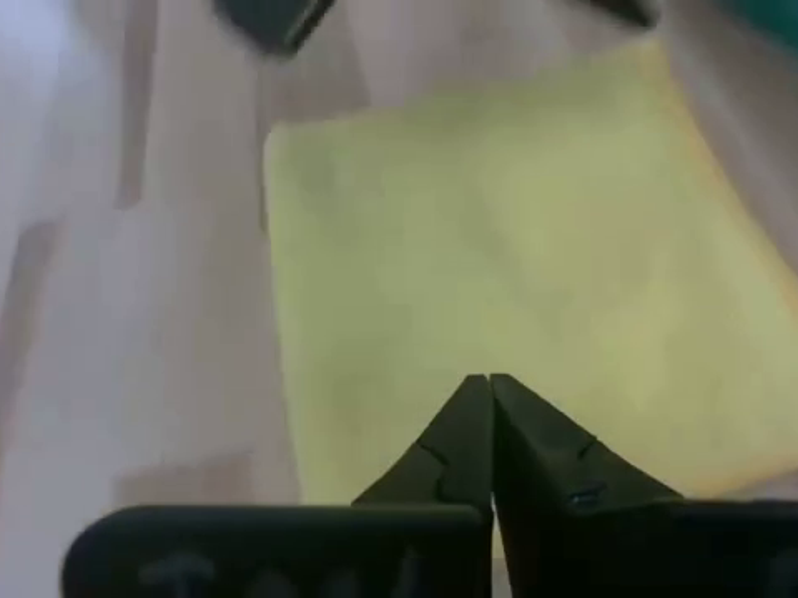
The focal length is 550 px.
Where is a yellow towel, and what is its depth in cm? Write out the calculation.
Pixel: (514, 231)
Edge pixels: (284, 361), (770, 245)
Span in the image = √((770 − 284)² + (361 − 245)²) = 500 px
True span ≈ 15.6 cm
Distance from the camera = focal length × true span / span in the image = 550 × 15.6 / 500 = 17.2 cm
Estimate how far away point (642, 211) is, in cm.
18.0
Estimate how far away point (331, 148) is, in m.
0.203
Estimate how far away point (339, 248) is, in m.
0.180
